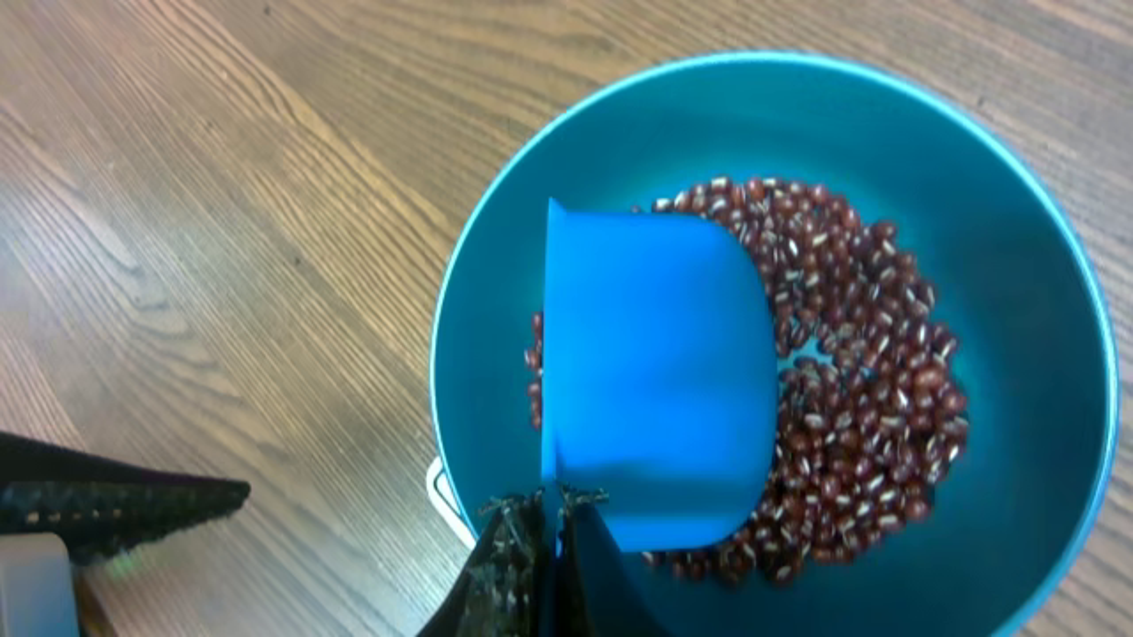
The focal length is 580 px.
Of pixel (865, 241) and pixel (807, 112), pixel (807, 112) is higher.
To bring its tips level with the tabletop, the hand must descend 6.5 in.
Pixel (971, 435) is 2.4 in above the tabletop.
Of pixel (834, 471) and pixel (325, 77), pixel (834, 471) is higher.
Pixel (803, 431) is 2.1 in above the tabletop.
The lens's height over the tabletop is 10.1 in.
